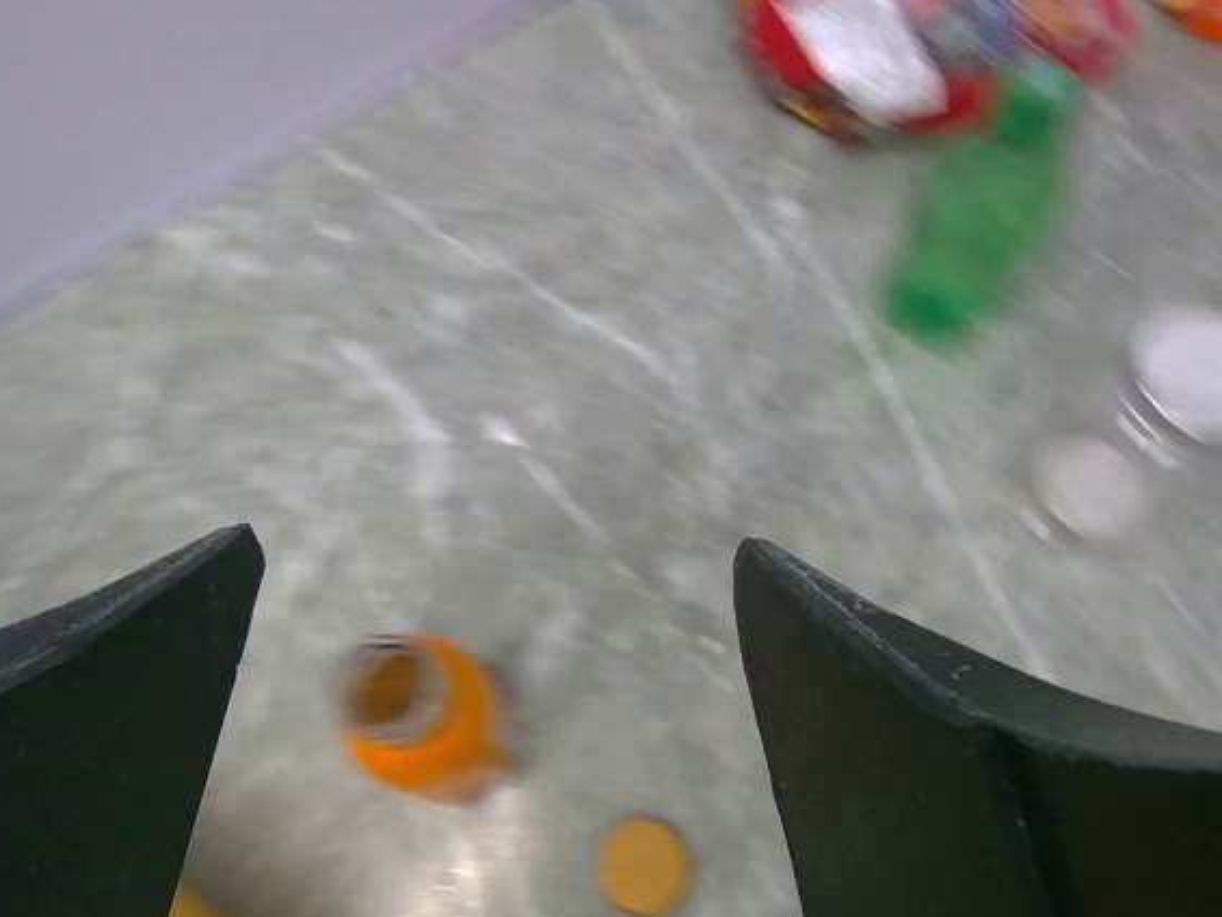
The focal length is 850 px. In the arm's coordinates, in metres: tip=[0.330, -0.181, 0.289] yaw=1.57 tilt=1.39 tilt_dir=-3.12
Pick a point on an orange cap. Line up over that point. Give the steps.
Orange cap: pixel (643, 864)
Where the gripper would land: (581, 779)
Error right in the image ≈ 0.027 m
Error up in the image ≈ -0.036 m
Image right, in the arm's axes = (cos(yaw), sin(yaw)) = (cos(1.57), sin(1.57)) = (0.001, 1.000)
Image up, in the arm's axes = (-sin(yaw), cos(yaw)) = (-1.000, 0.001)
Move = error right · image right + error up · image up = 0.027 · (0.001, 1.000) + (-0.036) · (-1.000, 0.001) = (0.036, 0.027) m
New position = tip + move = (0.330, -0.181) + (0.036, 0.027) = (0.366, -0.154) m
Length of the move = √(0.036² + 0.027²) = 0.045 m
Lined up before the move (within 0.02 m)? 0.045 ≥ 0.02, so no
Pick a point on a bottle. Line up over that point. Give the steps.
Bottle: pixel (418, 712)
Where the gripper would land: (581, 779)
Error right in the image ≈ -0.052 m
Error up in the image ≈ 0.008 m
Image right, in the arm's axes = (cos(yaw), sin(yaw)) = (cos(1.57), sin(1.57)) = (0.001, 1.000)
Image up, in the arm's axes = (-sin(yaw), cos(yaw)) = (-1.000, 0.001)
Move = error right · image right + error up · image up = -0.052 · (0.001, 1.000) + 0.008 · (-1.000, 0.001) = (-0.008, -0.052) m
New position = tip + move = (0.330, -0.181) + (-0.008, -0.052) = (0.322, -0.233) m
Length of the move = √((-0.008)² + (-0.052)²) = 0.053 m
Lined up before the move (within 0.02 m)? 0.053 ≥ 0.02, so no
